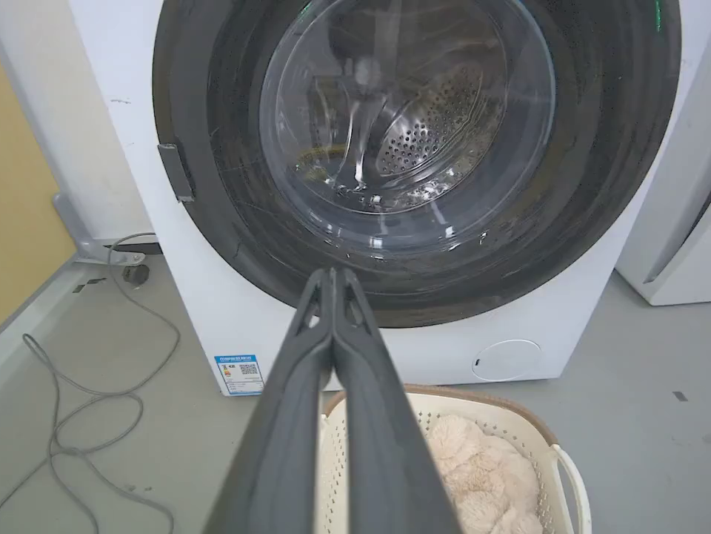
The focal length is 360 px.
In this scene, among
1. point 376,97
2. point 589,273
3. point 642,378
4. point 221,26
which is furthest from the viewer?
point 642,378

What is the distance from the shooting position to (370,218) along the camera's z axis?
476 mm

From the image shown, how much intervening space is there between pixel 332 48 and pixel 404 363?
46.9cm

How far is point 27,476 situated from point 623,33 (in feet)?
3.30

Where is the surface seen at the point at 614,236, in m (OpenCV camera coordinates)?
(0.334, -0.040, 0.469)

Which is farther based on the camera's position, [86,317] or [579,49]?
[86,317]

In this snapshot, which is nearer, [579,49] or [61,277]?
[579,49]

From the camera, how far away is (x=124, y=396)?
69.9 centimetres

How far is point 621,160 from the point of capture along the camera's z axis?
0.36m

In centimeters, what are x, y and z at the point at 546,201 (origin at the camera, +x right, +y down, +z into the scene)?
(20.9, -7.2, 39.9)

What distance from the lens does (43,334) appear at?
2.779ft

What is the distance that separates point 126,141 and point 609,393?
84.2cm

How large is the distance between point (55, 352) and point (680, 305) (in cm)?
143.5

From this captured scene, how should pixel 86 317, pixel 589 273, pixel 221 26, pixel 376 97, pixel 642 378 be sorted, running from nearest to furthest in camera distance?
pixel 221 26, pixel 376 97, pixel 589 273, pixel 642 378, pixel 86 317

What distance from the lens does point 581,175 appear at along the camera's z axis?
0.37 meters

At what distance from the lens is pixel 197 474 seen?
577 mm

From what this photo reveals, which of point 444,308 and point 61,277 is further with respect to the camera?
point 61,277

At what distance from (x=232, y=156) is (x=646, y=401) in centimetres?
78.5

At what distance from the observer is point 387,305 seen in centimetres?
47.7

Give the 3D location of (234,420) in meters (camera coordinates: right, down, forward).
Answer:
(-0.220, 0.278, 0.648)

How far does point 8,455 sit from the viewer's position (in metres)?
0.61

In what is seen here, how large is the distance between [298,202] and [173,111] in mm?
167

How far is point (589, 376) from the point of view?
0.69m
